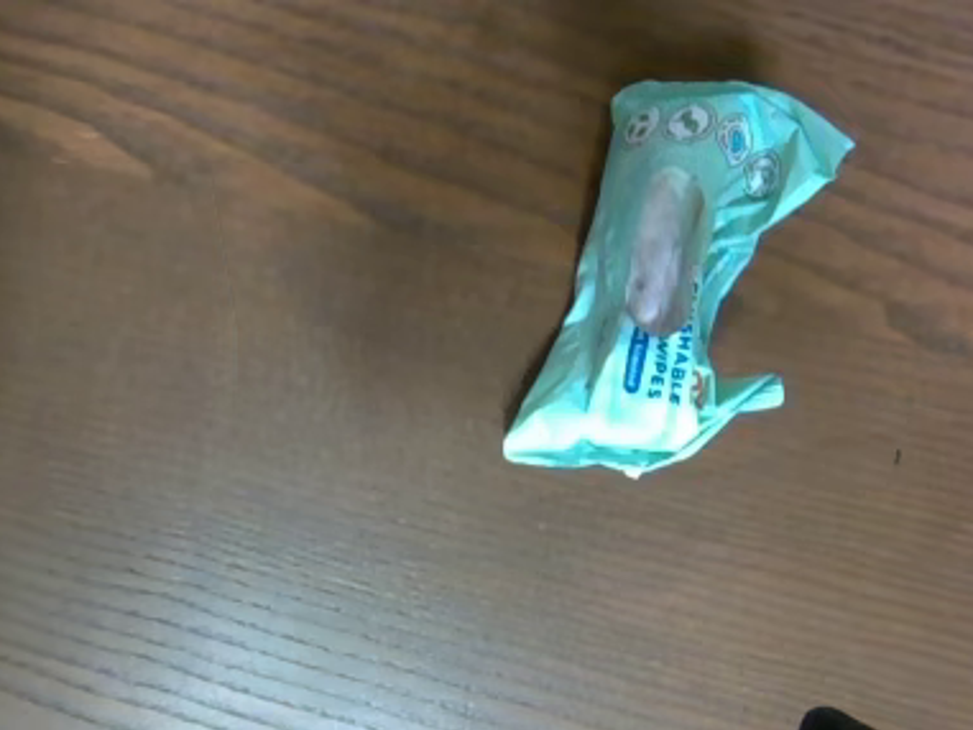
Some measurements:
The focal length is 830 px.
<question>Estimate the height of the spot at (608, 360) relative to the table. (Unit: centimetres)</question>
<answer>4.0 cm.</answer>
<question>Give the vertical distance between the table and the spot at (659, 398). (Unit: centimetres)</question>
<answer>4.1 cm.</answer>
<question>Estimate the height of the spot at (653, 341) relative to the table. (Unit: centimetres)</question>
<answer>4.1 cm.</answer>
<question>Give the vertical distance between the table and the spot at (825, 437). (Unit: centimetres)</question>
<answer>0.0 cm.</answer>
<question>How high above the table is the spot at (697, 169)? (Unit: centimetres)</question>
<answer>4.4 cm.</answer>
